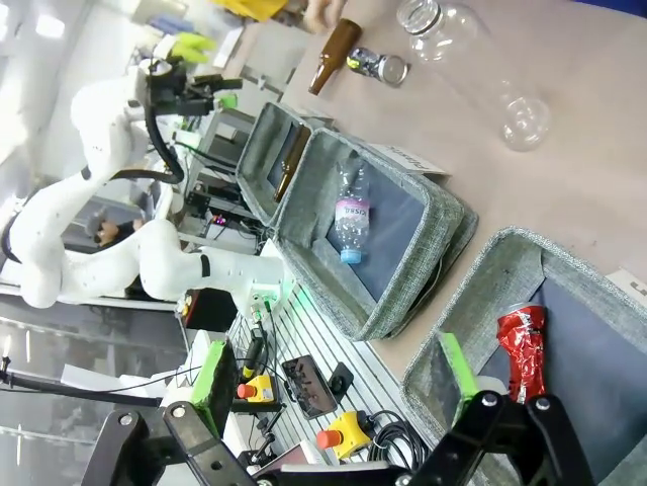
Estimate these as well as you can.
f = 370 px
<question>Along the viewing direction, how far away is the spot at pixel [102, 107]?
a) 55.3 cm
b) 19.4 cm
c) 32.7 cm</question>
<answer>a</answer>
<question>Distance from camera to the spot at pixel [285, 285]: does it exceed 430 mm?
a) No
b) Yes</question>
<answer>b</answer>
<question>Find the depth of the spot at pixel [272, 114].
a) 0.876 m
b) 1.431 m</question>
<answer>a</answer>
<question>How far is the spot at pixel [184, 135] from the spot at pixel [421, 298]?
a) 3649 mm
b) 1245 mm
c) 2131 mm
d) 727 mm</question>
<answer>c</answer>
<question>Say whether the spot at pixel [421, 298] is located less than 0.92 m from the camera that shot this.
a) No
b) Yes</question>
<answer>b</answer>
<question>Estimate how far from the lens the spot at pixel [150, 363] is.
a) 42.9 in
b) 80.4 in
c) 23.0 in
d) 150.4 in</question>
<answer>d</answer>
